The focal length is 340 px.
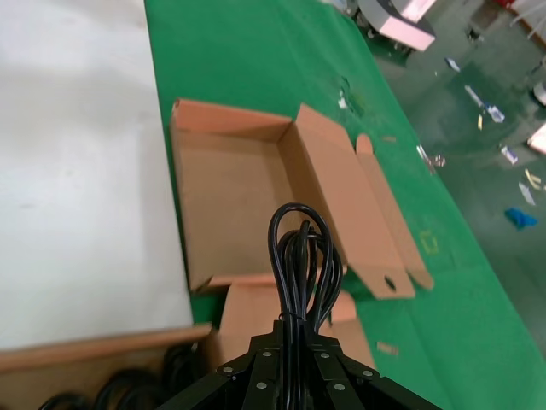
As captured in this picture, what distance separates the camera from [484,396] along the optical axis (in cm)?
46.8

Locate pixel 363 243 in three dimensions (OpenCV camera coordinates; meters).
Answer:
(0.122, 0.051, 0.464)

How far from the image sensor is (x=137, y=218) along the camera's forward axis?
364 mm

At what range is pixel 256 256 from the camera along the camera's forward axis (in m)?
0.416

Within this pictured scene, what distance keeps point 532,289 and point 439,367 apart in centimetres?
219.6

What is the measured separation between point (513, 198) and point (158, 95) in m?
2.989

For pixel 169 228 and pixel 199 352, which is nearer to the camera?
pixel 199 352

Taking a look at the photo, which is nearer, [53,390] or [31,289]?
[53,390]

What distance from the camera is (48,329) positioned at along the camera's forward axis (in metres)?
0.276

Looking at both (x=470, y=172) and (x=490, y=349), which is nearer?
(x=490, y=349)

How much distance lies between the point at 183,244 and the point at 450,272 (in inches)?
18.23

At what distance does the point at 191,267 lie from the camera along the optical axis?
0.339 m

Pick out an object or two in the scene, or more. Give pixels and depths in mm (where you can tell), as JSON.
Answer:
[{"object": "empty box", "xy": [226, 192], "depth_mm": 444}, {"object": "cord", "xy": [303, 257]}]

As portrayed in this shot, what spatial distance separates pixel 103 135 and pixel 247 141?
0.202 meters

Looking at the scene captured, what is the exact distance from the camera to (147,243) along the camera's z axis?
355 mm

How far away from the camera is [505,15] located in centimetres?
628.2

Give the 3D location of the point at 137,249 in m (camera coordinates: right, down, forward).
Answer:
(-0.143, 0.044, 0.347)

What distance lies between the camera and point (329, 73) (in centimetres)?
74.7
